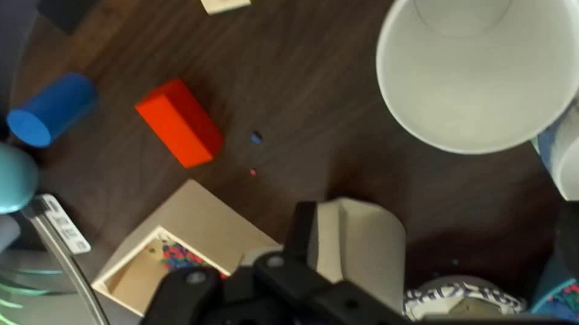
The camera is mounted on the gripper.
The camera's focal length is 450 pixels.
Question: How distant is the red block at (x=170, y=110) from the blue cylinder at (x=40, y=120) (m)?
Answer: 0.085 m

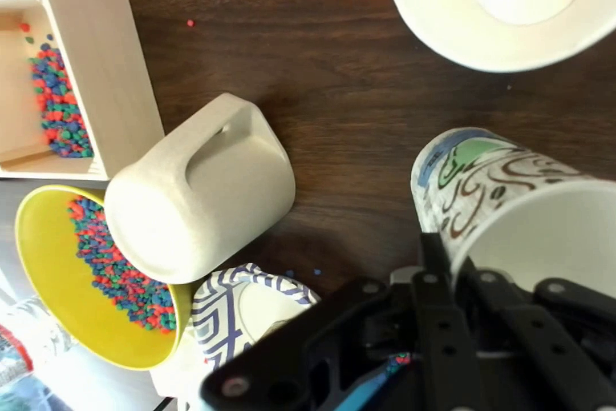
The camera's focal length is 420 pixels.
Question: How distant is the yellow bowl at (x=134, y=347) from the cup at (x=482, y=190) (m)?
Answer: 0.373 m

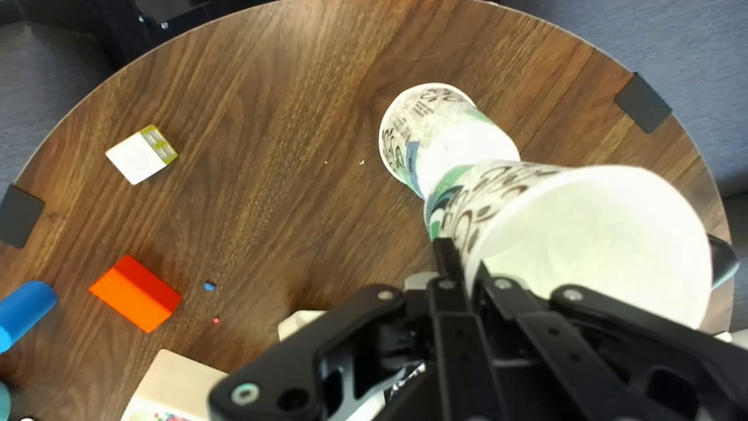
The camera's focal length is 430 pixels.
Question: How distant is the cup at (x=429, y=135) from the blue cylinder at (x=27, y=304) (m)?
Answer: 0.347 m

